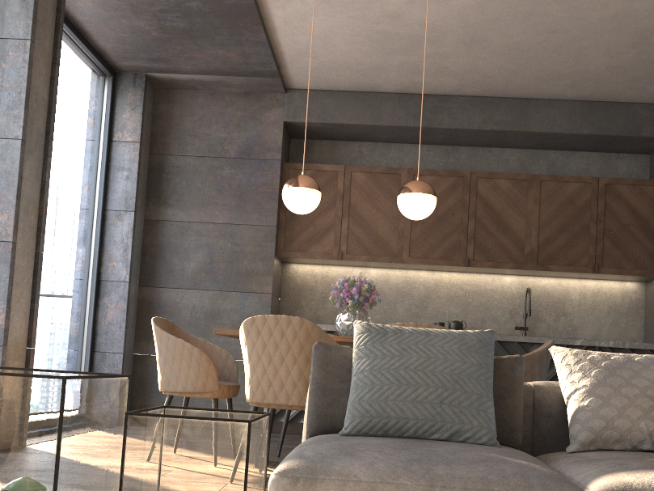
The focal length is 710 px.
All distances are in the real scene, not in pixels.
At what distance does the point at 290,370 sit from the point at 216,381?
754mm

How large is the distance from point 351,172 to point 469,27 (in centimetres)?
178

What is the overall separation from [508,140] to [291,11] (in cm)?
247

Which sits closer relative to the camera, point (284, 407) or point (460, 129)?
point (284, 407)

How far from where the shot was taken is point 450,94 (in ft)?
21.2

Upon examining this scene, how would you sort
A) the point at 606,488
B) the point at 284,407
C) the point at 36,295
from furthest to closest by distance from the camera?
the point at 36,295 → the point at 284,407 → the point at 606,488

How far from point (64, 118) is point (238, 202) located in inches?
63.2

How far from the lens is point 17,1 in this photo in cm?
442

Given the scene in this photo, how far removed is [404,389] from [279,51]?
4.09m

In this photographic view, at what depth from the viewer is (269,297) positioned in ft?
20.6

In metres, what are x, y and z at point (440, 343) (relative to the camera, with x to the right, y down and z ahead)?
(0.40, 0.34, 2.49)

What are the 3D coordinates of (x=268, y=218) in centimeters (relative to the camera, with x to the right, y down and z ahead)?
(-51, -23, 640)

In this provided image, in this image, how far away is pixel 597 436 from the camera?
91.9 inches

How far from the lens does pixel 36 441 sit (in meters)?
0.73

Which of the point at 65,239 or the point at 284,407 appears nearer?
the point at 284,407

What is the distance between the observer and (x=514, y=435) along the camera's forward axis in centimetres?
249

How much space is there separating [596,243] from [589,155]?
95 centimetres

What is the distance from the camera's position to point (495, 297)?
21.7ft

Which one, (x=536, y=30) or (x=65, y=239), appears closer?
(x=536, y=30)

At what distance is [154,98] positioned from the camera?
6.67 meters

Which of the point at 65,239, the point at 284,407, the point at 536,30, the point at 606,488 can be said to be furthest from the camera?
the point at 65,239

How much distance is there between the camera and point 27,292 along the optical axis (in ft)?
14.5

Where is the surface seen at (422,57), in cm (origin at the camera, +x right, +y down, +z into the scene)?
(75, -146, 578)
